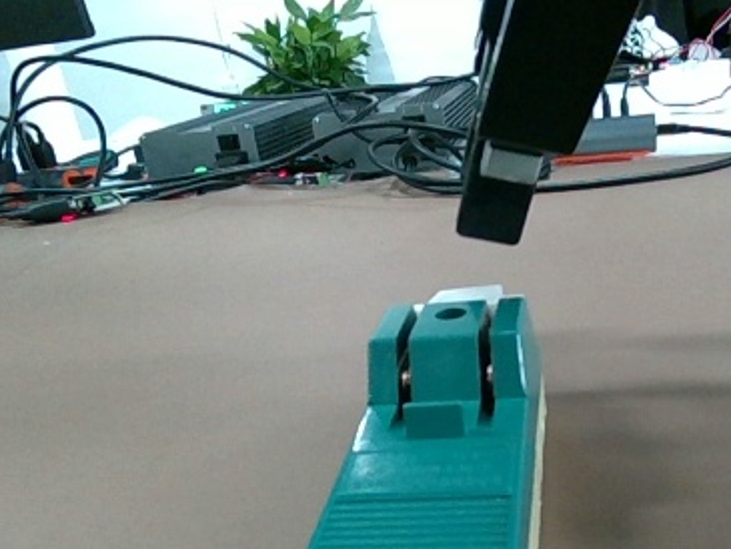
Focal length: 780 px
Prompt: Work out whether the load switch or pixel (553, 125) is the more distant one. If something is missing from the image, reply NOT_FOUND.
Response: pixel (553, 125)

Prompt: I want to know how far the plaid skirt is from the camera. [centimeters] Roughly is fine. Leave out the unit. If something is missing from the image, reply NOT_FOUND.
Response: NOT_FOUND

Prompt: pixel (631, 497) or pixel (13, 47) nearer to camera
Response: pixel (631, 497)

